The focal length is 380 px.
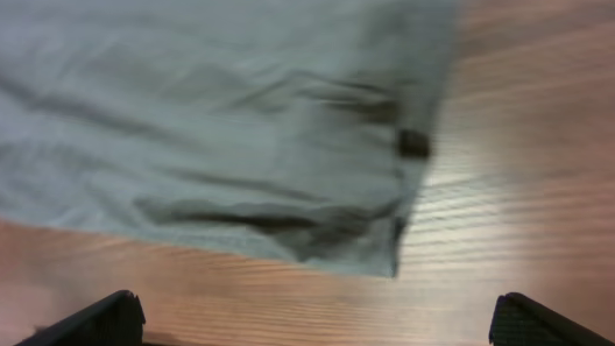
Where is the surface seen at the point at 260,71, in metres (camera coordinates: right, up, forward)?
(-0.030, 0.066, 0.247)

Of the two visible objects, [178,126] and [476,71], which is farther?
[178,126]

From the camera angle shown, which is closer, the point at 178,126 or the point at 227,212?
the point at 178,126

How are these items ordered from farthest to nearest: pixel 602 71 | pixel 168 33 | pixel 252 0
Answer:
pixel 168 33 > pixel 252 0 > pixel 602 71

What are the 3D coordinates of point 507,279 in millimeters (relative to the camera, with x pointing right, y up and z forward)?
(142, -75, 263)

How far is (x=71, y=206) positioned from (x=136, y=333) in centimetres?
34.0

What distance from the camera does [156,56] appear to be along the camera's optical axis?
0.265 meters

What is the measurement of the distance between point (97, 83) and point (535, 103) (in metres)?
0.302

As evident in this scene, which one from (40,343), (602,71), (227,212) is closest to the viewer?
(40,343)

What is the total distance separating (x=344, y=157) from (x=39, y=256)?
0.398 m

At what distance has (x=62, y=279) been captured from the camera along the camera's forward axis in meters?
0.451

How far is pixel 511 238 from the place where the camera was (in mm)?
247

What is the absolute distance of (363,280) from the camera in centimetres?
30.5

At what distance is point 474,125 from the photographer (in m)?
0.221

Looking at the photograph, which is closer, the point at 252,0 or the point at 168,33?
the point at 252,0

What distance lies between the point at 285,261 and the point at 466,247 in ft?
0.474

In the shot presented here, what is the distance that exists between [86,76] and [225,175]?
0.130 metres

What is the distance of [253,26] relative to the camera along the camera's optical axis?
0.768 ft

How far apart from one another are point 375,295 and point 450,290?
2.33 inches

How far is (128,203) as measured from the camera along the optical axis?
347 mm

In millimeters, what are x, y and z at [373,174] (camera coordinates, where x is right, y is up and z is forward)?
(45, -1, 256)

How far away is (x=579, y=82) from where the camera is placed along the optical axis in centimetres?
19.3

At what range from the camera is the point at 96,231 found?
1.259ft
